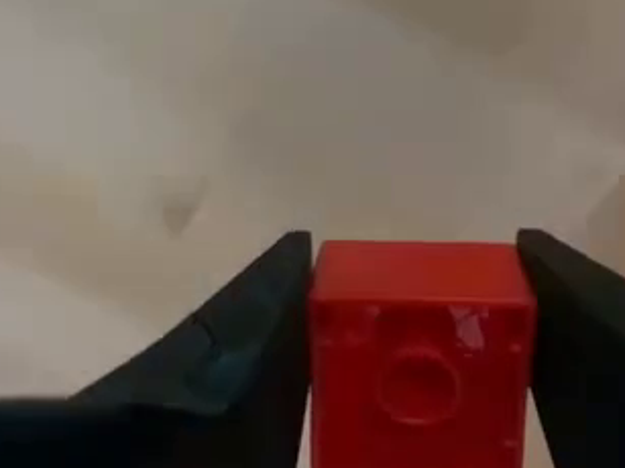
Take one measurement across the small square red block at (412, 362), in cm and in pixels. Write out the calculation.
Real size ≈ 2.8 cm
Opposite edges: (312, 359), (530, 366)
Size in pixels = √((530 - 312)² + (366 - 359)²) = 218 px
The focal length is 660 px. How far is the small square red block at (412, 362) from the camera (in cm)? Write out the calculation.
Distance = focal length · real size / size in pixels = 660 · 2.8 / 218 = 8.5 cm
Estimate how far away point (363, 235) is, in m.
0.199
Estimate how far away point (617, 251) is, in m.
0.187
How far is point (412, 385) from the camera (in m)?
0.086
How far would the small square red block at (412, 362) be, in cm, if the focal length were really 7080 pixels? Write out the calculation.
Distance = focal length · real size / size in pixels = 7080 · 2.8 / 218 = 90.9 cm
